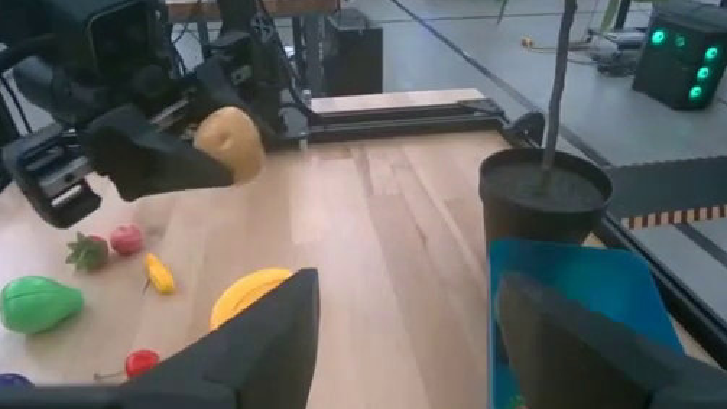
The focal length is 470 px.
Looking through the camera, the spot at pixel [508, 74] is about 3.619 metres away.
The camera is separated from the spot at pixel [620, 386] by 0.064 metres.
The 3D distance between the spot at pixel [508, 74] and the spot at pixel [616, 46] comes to 0.899 metres.
